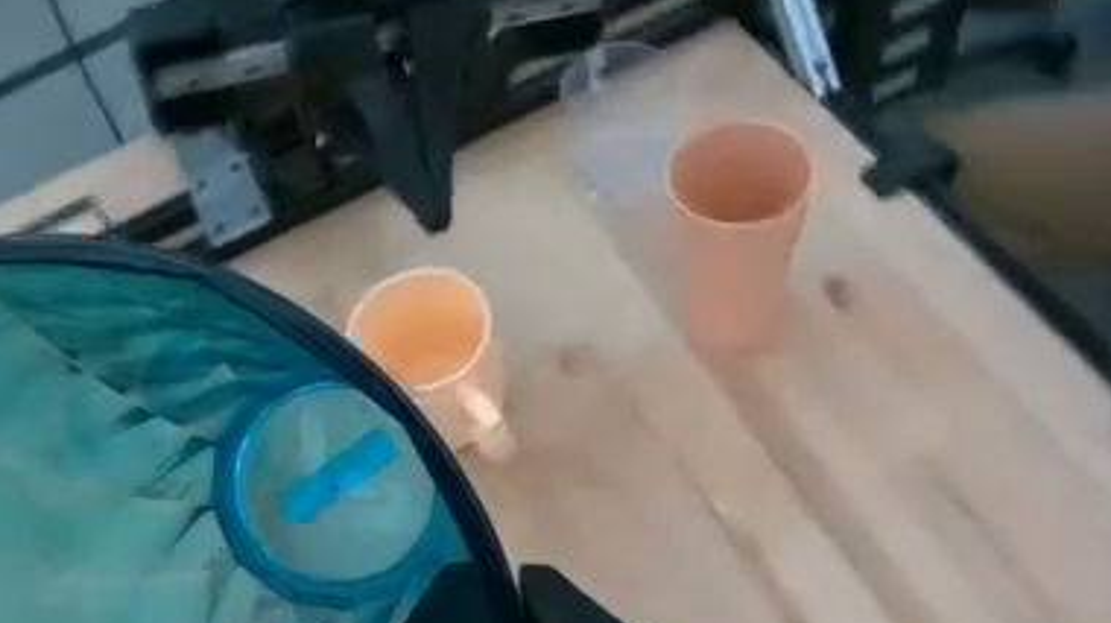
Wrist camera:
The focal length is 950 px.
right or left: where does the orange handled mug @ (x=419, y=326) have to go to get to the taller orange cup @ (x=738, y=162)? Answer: right
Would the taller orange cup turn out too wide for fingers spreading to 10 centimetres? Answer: no
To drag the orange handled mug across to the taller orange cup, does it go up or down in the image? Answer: up
